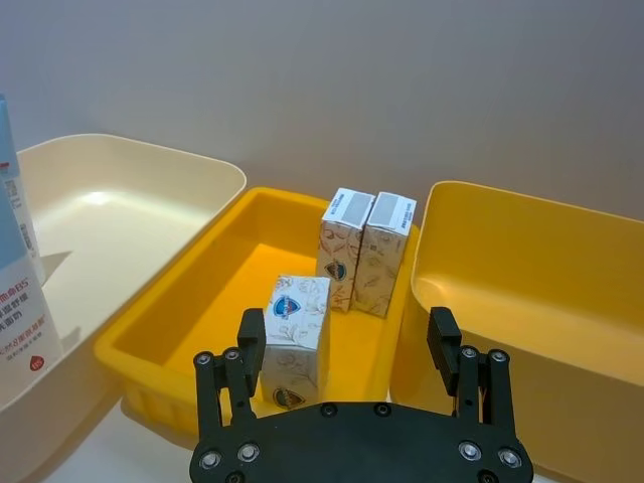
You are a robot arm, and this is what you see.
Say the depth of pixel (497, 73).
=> I'd say 0.323 m.
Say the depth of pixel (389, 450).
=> I'd say 0.107 m.
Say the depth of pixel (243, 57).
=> I'd say 0.381 m.
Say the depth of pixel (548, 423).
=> I'd say 0.237 m.
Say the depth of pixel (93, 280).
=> I'd say 0.387 m.
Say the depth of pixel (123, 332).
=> I'd say 0.252 m.
